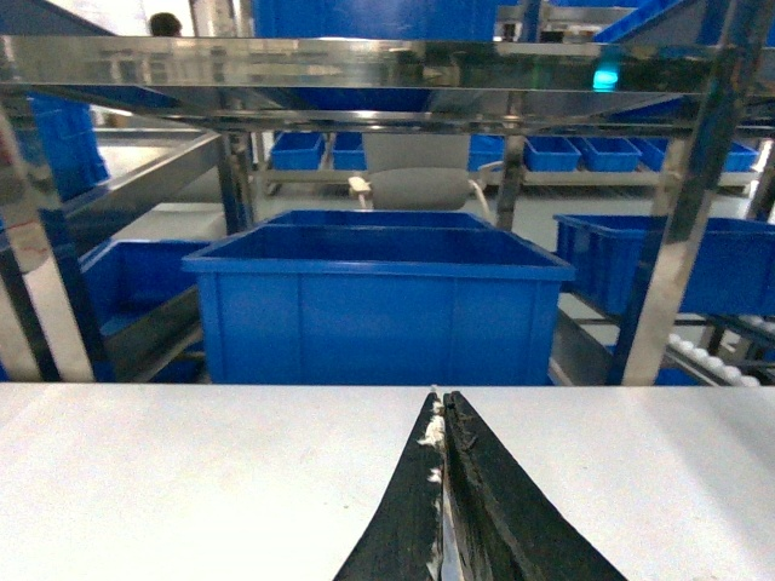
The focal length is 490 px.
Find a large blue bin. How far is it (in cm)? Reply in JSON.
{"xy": [323, 305], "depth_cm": 58.5}
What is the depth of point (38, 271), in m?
0.481
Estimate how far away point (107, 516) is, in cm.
39.4
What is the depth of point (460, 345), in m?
0.607
